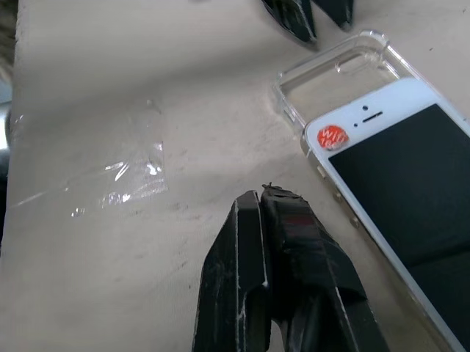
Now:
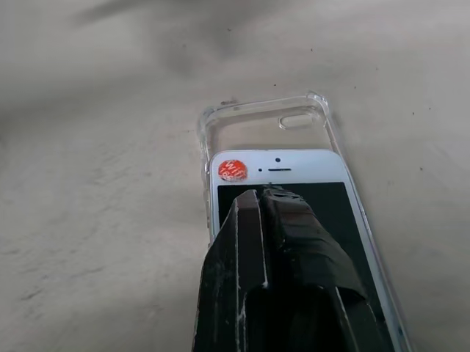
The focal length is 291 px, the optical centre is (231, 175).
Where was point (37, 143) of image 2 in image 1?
[190, 106]
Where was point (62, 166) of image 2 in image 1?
[221, 129]
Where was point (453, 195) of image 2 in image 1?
out of view
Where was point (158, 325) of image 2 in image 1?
hidden
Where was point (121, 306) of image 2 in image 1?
hidden
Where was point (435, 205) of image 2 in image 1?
out of view
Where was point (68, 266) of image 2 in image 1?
hidden
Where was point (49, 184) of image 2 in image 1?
[211, 147]
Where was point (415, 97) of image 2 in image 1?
out of view
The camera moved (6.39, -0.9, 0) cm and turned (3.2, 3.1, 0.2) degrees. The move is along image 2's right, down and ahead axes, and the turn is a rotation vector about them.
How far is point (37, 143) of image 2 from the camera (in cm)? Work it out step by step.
Match in image 1: (190, 106)
Lens distortion: small
Without the rotation = (190, 106) rotated by (-3.2, -3.1, -0.2) degrees = (174, 123)
Disparity in x = 174 - 37 = 137 px
Pixels from centre = 174 - 231 = -57 px
Depth = (focal length · move right - pixels from centre · move ahead) / disparity = (291 · 6.39 - (-57) · 0) / 137 = (1859.49 - 0) / 137 = 1859.49 / 137 = 13.6 cm
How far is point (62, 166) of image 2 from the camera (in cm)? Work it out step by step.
Match in image 1: (221, 129)
Lens distortion: small
Without the rotation = (221, 129) rotated by (-3.2, -3.1, -0.2) degrees = (205, 145)
Disparity in x = 205 - 62 = 143 px
Pixels from centre = 205 - 231 = -26 px
Depth = (focal length · move right - pixels from centre · move ahead) / disparity = (291 · 6.39 - (-26) · 0) / 143 = (1859.49 - 0) / 143 = 1859.49 / 143 = 13.0 cm
